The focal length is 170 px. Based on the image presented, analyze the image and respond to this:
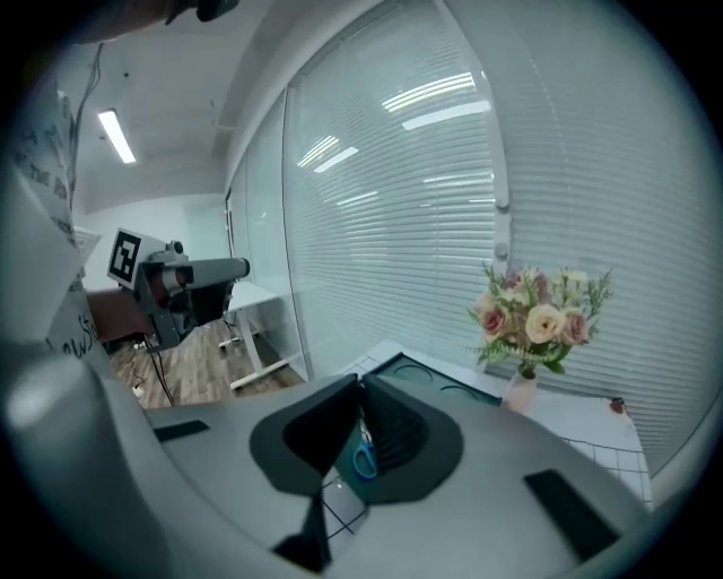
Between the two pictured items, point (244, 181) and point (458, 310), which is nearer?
point (458, 310)

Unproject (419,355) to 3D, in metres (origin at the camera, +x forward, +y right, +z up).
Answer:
(0.530, 0.186, -0.215)

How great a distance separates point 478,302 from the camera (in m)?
0.232

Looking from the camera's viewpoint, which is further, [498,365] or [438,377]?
[498,365]

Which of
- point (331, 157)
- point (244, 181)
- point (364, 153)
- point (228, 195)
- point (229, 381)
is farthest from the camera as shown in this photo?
point (228, 195)

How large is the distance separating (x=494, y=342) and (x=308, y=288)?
3.043 ft

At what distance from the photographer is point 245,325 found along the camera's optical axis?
3.963 feet

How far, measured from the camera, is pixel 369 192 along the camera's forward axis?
0.559 meters

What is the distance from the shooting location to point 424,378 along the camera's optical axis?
1.056 feet

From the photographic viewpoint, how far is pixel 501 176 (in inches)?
11.43

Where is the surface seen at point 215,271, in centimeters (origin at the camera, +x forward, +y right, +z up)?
(16.5, -17.6, 2.2)

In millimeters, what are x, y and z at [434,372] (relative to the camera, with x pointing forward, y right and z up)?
(332, 153, -176)

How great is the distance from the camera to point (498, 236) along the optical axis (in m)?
0.332

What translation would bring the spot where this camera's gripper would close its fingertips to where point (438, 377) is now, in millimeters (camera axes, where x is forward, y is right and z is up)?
(210, 164, -127)

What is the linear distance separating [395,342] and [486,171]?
59.7 cm

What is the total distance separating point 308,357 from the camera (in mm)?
1220

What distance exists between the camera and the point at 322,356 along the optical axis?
41.62 inches

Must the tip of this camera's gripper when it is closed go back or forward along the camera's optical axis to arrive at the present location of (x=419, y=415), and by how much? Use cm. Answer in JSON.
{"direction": "back", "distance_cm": 4.8}

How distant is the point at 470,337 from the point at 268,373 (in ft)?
5.645

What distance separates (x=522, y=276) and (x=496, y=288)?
0.124ft

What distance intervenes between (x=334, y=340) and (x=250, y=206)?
164.2 cm

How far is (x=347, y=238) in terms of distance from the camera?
680 millimetres

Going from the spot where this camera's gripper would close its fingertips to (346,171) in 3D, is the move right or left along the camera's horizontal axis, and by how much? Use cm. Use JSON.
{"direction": "left", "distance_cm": 6.2}

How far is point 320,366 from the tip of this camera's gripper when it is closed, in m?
1.162

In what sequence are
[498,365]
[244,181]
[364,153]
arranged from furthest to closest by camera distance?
1. [244,181]
2. [364,153]
3. [498,365]

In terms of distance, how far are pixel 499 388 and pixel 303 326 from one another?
43.98 inches
